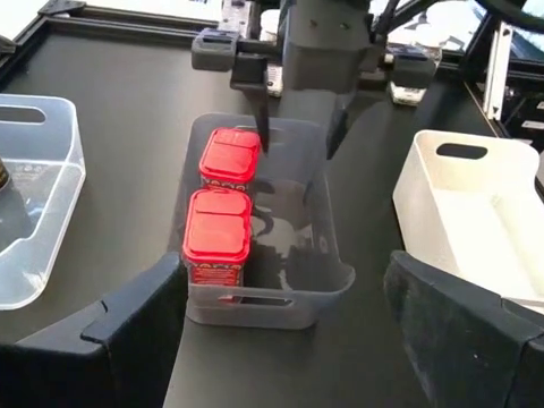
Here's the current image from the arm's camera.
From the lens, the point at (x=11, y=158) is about 0.386 meters away.
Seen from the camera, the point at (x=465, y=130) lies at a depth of 0.566 meters.
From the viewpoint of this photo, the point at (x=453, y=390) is 0.077 meters away.
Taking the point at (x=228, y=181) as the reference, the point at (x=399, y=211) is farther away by 0.109 meters.
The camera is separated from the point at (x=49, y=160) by 0.393 meters.
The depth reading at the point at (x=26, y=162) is 0.390 meters.
